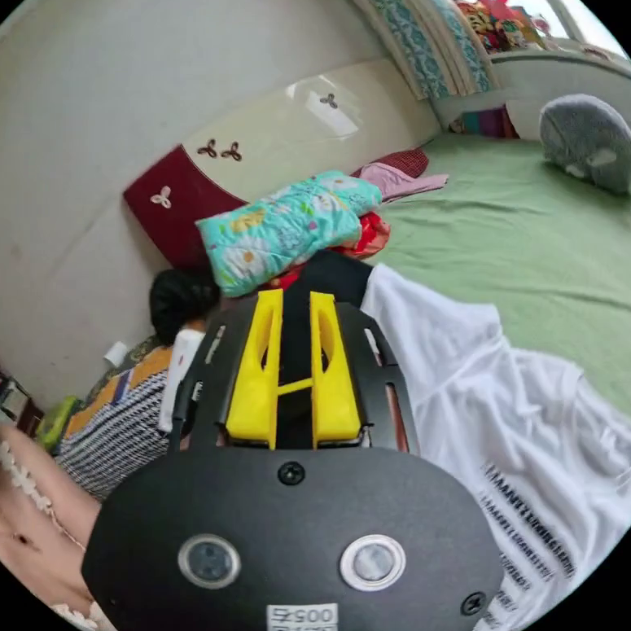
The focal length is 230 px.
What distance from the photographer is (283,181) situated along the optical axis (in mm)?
863

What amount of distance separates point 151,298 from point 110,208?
0.505 metres

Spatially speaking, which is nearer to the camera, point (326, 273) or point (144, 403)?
point (326, 273)

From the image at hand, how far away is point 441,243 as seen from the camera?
1.692ft

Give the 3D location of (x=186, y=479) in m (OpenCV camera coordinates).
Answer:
(-0.031, 0.041, 0.042)

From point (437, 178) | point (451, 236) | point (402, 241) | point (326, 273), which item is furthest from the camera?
point (437, 178)

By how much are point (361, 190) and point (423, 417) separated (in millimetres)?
664

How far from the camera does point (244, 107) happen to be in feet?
2.260

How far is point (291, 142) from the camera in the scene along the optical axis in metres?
0.806

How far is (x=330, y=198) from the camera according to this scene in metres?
0.609

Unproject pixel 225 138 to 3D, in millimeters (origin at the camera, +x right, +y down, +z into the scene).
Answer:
(-367, -738, 721)

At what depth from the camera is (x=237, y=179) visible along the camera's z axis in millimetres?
801

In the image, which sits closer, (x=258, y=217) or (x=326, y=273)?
(x=326, y=273)

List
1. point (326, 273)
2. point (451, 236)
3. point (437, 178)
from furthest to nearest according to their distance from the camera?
point (437, 178) > point (451, 236) > point (326, 273)

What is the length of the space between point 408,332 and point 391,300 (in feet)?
0.172

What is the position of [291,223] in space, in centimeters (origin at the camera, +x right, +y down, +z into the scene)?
(-6.3, -25.0, 58.2)

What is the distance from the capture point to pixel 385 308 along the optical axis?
1.015ft

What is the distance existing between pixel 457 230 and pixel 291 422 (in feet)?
1.972

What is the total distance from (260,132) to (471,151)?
3.247 feet

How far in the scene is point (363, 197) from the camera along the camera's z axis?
65.1cm

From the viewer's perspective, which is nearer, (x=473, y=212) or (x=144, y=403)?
(x=473, y=212)

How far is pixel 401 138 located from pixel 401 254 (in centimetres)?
90.7

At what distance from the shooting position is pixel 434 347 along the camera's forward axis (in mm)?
270
